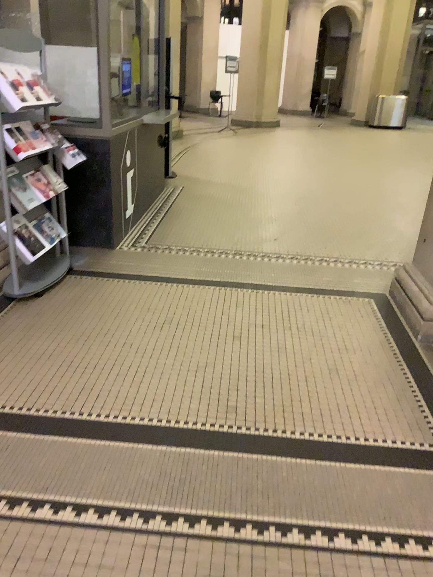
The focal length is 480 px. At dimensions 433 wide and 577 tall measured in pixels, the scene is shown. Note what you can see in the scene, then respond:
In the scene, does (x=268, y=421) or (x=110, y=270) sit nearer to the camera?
(x=268, y=421)

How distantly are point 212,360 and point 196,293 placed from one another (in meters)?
0.85

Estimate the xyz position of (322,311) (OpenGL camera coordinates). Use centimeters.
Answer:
(73, -20, -326)

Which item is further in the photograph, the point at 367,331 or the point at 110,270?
the point at 110,270

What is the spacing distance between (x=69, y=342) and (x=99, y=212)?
5.43ft

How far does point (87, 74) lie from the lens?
3658mm

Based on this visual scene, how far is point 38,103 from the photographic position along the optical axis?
9.54 feet

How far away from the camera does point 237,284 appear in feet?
11.7

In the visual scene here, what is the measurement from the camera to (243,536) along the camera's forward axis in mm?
1625

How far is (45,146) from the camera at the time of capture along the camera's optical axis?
121 inches

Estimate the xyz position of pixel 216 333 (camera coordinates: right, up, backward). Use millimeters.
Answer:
(5, -311, -2895)

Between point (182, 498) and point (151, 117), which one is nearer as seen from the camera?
point (182, 498)

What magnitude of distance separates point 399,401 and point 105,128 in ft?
9.65

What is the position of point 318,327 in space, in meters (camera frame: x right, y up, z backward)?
(0.65, -0.28, -3.05)

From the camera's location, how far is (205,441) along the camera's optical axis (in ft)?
6.72

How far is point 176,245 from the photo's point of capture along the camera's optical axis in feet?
14.1

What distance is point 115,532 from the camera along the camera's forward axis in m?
1.62

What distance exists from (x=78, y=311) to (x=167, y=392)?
1.01 meters

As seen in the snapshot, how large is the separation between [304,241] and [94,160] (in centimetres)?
204

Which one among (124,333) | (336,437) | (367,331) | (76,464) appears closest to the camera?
(76,464)

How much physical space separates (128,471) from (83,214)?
264 cm

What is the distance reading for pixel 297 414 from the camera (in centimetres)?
224

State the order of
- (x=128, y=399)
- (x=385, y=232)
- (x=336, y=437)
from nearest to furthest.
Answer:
(x=336, y=437) < (x=128, y=399) < (x=385, y=232)
